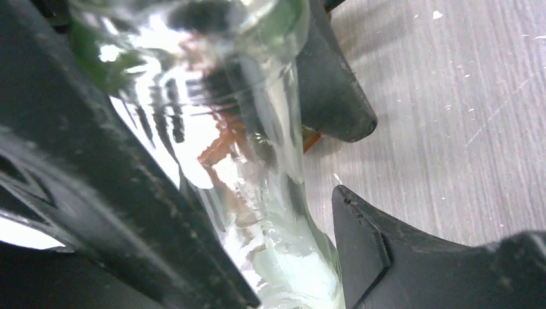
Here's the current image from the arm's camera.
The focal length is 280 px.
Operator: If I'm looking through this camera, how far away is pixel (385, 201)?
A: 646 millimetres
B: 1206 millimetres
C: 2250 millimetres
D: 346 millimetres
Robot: D: 346 millimetres
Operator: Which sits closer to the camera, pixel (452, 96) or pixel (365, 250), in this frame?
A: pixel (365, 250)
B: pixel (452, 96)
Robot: A: pixel (365, 250)
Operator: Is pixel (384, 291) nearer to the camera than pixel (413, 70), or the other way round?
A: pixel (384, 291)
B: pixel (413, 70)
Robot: A: pixel (384, 291)
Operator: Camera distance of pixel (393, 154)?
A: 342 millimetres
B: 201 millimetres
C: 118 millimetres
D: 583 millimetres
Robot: A: 342 millimetres
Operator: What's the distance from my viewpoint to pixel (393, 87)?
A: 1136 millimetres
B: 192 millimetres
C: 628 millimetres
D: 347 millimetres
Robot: D: 347 millimetres
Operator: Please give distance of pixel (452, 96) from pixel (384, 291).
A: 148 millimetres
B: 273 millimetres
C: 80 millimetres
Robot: B: 273 millimetres
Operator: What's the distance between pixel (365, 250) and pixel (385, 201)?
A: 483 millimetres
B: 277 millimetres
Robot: B: 277 millimetres
